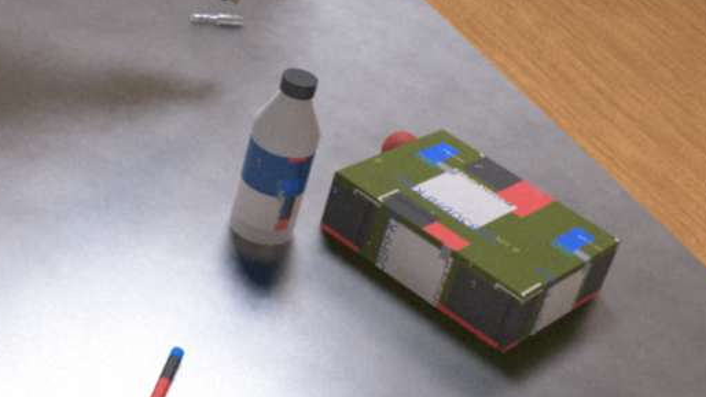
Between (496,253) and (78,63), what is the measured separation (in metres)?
0.477

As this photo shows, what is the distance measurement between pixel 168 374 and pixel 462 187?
1.190 feet

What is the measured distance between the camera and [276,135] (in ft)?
4.052

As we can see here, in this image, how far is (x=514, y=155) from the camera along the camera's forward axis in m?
1.544

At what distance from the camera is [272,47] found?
161.1cm

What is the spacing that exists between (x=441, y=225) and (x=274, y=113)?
0.565ft

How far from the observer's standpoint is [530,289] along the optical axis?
4.015 ft

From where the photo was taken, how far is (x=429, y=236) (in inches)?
49.50

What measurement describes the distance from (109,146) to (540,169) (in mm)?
448

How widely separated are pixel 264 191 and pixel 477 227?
186mm

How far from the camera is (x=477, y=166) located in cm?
137.7

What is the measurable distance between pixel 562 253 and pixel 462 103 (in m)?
0.368

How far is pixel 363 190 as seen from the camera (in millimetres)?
1290

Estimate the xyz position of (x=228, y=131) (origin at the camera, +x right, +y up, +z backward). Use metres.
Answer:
(-0.119, 0.064, -1.437)

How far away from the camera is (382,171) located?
1.325 meters

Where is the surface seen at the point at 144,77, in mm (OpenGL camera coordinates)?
(-204, 119, -1483)

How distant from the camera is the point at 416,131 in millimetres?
1535

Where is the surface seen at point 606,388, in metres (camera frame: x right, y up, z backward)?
(0.212, -0.158, -1.237)
